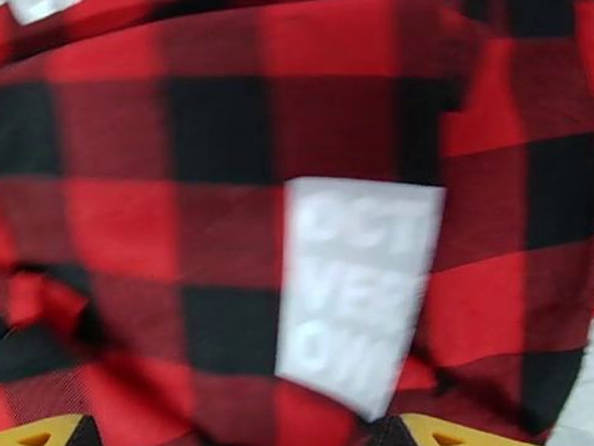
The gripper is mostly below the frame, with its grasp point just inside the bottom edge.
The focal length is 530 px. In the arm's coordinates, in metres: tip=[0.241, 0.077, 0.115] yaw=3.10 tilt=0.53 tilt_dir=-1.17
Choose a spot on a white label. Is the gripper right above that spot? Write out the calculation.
White label: pixel (355, 292)
Spot straight below the gripper: (307, 323)
Gap right in the picture: about 0.016 m
Gap up in the picture: about 0.013 m
Picture right, in the arm's axes = (cos(yaw), sin(yaw)) = (cos(3.10), sin(3.10)) = (-0.999, 0.042)
Picture up, in the arm's axes = (-sin(yaw), cos(yaw)) = (-0.042, -0.999)
Move = gap right * picture right + gap up * picture up = 0.016 * (-0.999, 0.042) + 0.013 * (-0.042, -0.999) = (-0.017, -0.012) m
New position = tip + move = (0.241, 0.077) + (-0.017, -0.012) = (0.224, 0.065) m
Length of the move = sqrt((-0.017)^2 + (-0.012)^2) = 0.021 m
Lined up (within 0.02 m)? 0.021 >= 0.02, so no
